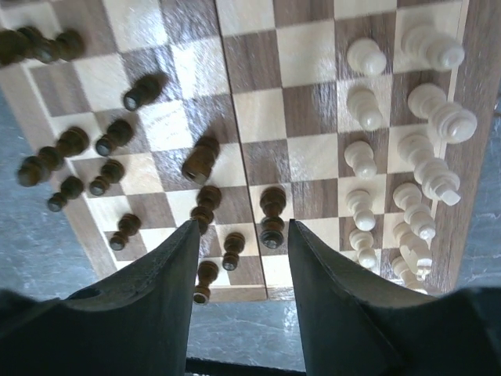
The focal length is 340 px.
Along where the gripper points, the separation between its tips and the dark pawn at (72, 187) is 6.6cm.
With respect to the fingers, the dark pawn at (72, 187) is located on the left.
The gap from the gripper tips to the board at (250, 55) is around 9.5cm.
